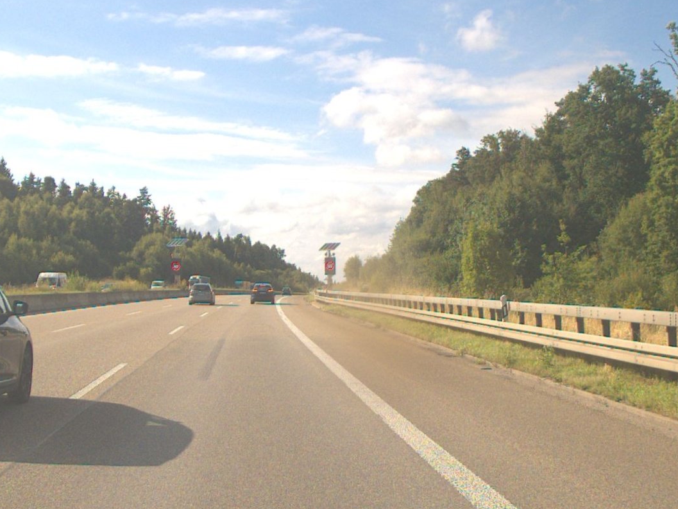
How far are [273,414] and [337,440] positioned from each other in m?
2.03

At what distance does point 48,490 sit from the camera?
748 centimetres

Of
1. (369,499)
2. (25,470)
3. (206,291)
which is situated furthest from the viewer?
(206,291)

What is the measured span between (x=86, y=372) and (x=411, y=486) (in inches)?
415

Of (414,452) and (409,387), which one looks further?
(409,387)

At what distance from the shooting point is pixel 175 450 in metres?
9.48

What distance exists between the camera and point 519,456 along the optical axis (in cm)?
959

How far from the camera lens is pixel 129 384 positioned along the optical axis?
15.5m

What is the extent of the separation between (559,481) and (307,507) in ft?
7.71

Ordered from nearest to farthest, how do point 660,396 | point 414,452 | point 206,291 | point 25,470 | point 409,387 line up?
point 25,470 → point 414,452 → point 660,396 → point 409,387 → point 206,291

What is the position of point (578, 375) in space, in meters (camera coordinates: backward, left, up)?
(-16.61, -3.76, -1.82)

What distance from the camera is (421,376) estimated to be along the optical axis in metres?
18.0

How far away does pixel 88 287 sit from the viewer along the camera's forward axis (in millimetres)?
71191

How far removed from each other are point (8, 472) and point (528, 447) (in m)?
4.92

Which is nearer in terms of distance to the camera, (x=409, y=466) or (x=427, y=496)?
(x=427, y=496)

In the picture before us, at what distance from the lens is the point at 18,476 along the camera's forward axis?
8.01 metres

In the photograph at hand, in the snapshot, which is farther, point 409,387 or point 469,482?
point 409,387

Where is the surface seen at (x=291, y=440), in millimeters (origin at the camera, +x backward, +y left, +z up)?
(-10213, 473, -1759)

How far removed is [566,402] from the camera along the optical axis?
14.3 meters

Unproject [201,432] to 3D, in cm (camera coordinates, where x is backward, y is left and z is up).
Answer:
(-1061, 142, -176)

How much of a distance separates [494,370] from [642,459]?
10.4 m

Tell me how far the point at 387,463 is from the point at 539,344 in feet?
41.5

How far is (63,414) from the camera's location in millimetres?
11795
